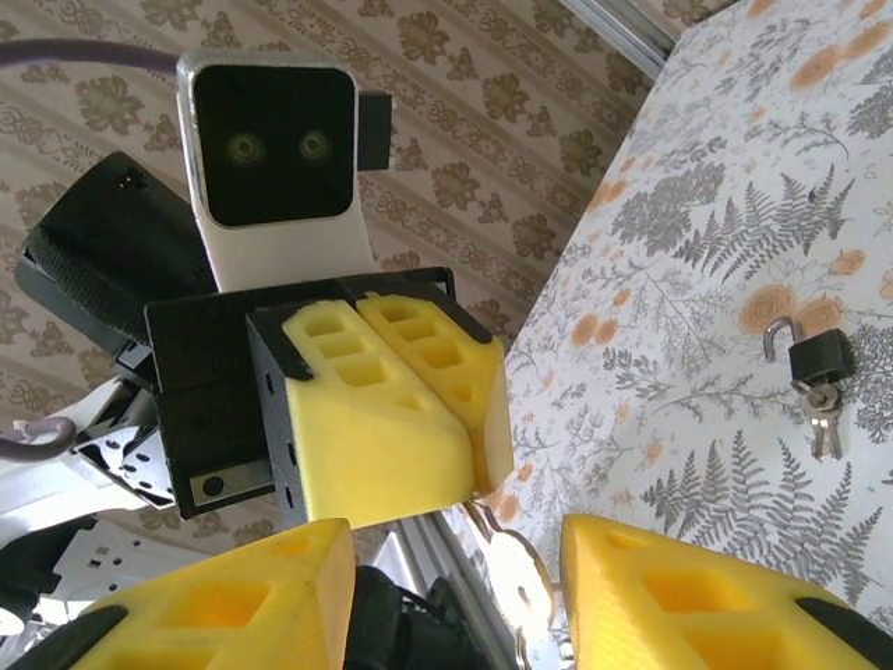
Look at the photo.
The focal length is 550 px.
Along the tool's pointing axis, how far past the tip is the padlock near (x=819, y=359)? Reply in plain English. Approximately 211 mm.
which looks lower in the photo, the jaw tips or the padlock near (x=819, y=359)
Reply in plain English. The jaw tips are lower in the photo.
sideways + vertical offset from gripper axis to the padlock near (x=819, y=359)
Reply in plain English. Move the gripper 219 mm to the right and 76 mm down.
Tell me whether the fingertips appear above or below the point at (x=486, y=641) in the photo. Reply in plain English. In the photo, the fingertips are above the point at (x=486, y=641).
